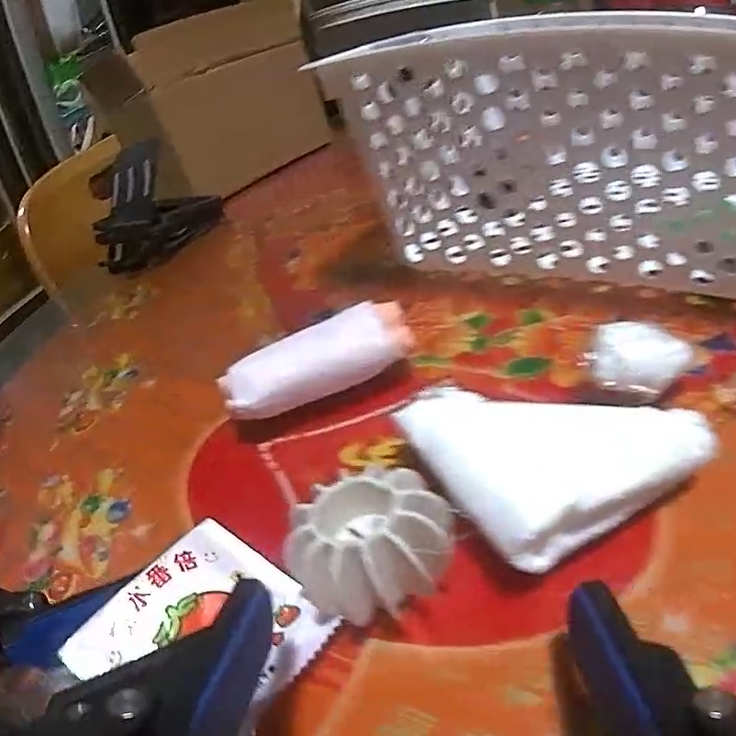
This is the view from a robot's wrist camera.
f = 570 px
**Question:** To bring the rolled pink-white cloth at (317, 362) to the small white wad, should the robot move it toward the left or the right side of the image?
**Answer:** right

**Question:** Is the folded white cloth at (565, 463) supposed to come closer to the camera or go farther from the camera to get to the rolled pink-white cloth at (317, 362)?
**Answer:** farther

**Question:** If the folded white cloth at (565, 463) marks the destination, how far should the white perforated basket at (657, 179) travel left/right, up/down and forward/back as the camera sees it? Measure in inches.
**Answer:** left by 2.0, down by 4.1, back by 1.4

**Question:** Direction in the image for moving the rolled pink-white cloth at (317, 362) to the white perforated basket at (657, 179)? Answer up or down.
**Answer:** up

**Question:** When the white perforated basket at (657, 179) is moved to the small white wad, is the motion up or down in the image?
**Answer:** down

